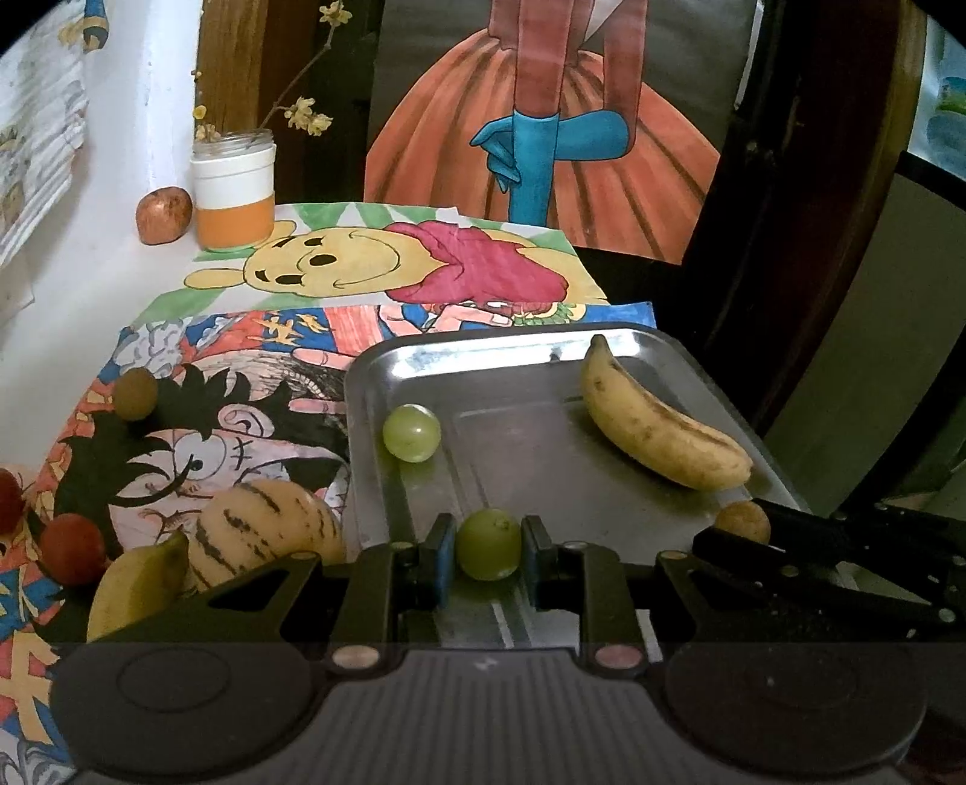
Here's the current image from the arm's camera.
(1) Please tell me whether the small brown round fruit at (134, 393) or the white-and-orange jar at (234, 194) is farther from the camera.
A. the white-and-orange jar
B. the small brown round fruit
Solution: A. the white-and-orange jar
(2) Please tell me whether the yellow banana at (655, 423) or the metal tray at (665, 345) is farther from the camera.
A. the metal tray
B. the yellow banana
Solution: A. the metal tray
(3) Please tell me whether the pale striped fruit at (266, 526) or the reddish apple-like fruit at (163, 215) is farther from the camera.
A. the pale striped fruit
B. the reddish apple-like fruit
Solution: B. the reddish apple-like fruit
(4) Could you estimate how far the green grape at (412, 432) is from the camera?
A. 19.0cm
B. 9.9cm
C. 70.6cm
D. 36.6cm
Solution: A. 19.0cm
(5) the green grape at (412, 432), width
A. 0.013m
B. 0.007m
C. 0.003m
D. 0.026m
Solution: D. 0.026m
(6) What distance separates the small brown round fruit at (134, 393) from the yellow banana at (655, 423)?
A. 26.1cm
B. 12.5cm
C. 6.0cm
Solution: A. 26.1cm
